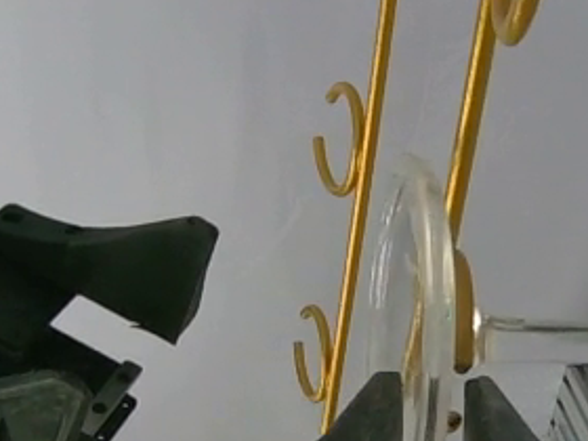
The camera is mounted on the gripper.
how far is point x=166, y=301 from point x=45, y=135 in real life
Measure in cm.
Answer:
37.9
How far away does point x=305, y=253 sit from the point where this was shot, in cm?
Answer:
77.1
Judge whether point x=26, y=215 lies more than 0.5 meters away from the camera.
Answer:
no
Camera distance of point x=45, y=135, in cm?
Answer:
71.0
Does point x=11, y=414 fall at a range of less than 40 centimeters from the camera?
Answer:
yes
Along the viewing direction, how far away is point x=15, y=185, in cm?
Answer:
73.0
